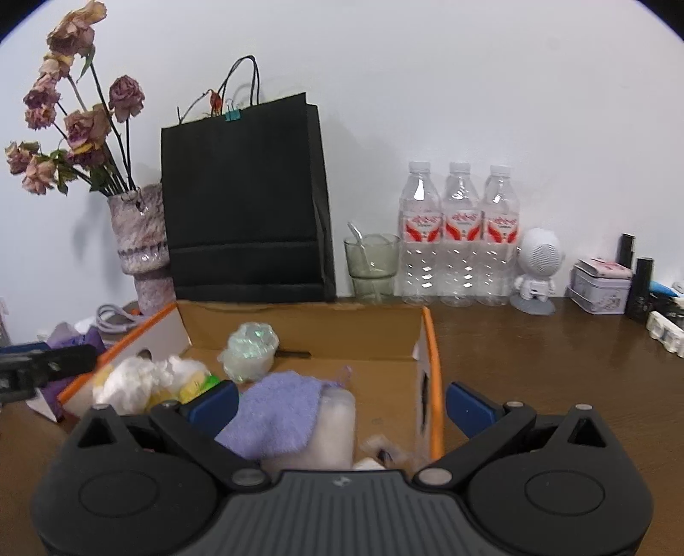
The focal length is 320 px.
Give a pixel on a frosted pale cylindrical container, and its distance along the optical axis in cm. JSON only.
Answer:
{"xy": [331, 428], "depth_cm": 21.7}

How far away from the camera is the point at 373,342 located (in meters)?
0.36

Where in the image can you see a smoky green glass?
(372, 265)

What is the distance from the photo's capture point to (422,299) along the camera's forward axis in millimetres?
503

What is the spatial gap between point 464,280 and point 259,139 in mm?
368

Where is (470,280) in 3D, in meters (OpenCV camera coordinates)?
(0.202, -0.044, 0.476)

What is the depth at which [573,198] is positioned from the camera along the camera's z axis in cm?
41.9

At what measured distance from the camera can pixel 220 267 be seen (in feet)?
1.46

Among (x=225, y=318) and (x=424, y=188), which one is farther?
(x=424, y=188)

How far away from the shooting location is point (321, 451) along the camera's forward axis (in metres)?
0.19

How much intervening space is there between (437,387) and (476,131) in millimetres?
412

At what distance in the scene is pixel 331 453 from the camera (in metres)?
0.20

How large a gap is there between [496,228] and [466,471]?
1.447ft

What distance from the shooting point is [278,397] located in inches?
9.67

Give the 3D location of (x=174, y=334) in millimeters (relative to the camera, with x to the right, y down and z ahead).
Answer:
(-224, 34, 378)

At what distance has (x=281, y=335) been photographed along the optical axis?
37.2 centimetres

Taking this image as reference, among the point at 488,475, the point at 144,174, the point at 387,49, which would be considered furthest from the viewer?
the point at 144,174

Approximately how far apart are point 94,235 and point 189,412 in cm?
78.1

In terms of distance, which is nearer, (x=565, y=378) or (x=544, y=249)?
(x=565, y=378)

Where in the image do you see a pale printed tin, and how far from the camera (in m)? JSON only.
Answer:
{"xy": [601, 287], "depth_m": 0.401}

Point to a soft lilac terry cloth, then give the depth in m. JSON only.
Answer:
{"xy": [278, 411], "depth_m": 0.228}
